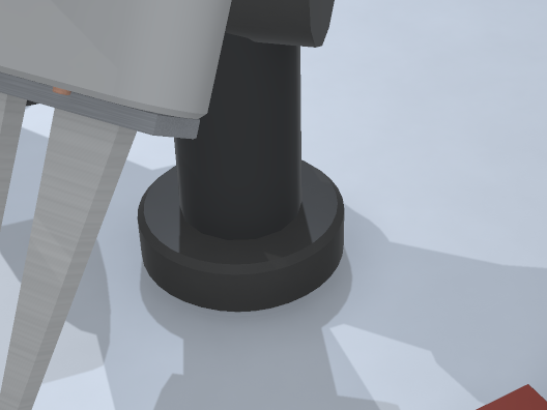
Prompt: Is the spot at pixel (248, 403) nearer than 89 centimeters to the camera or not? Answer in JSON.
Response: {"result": true}

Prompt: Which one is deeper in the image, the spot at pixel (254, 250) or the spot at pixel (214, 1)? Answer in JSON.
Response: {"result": "spot at pixel (254, 250)"}

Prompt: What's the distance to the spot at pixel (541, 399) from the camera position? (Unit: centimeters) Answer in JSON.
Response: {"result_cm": 56.8}

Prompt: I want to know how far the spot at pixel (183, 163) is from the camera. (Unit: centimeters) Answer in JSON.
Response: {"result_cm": 64.7}

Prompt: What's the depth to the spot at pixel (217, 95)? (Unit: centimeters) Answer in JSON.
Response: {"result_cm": 60.3}

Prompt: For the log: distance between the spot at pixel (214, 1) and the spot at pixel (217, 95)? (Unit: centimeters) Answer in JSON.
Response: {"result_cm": 29.7}

